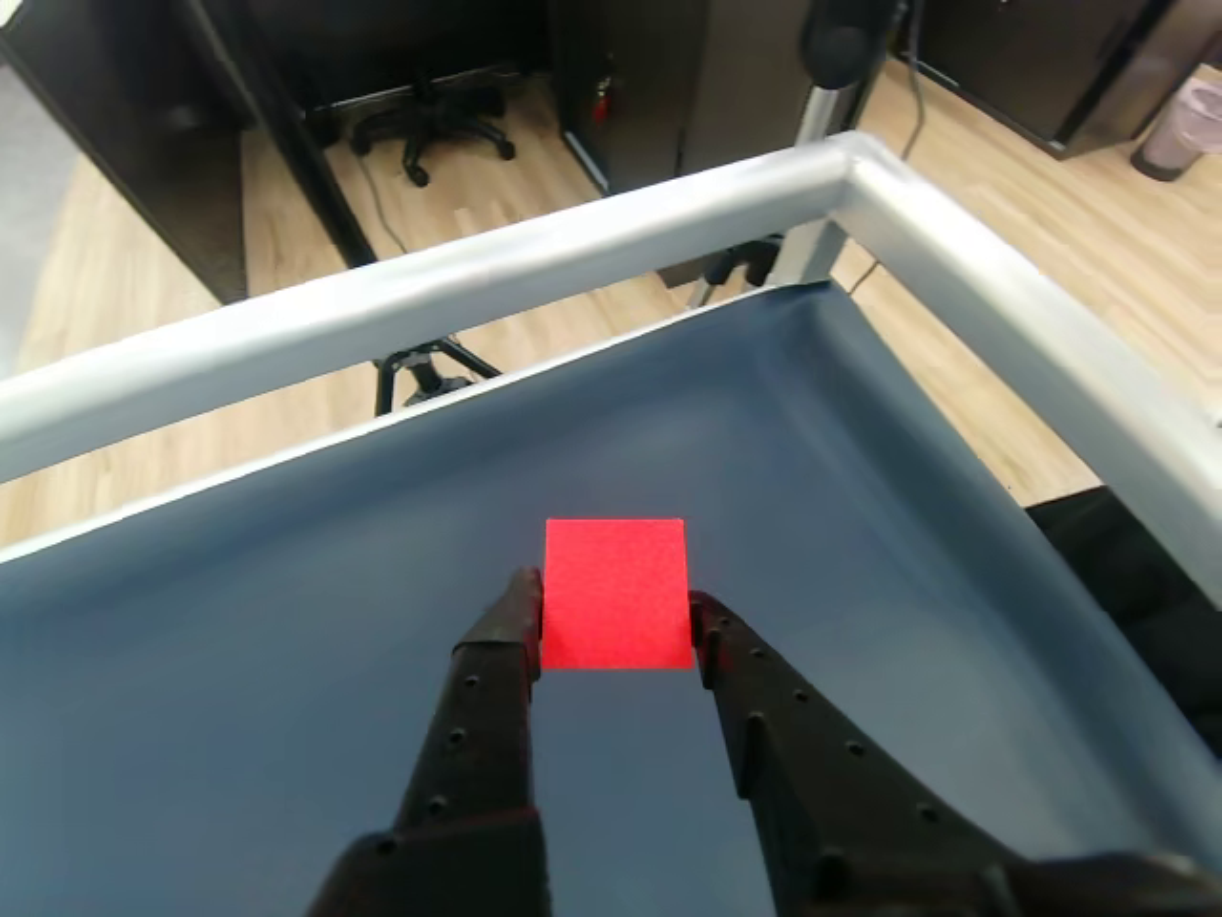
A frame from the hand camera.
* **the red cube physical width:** 3.8 cm
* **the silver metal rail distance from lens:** 22.4 cm
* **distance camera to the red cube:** 12.4 cm
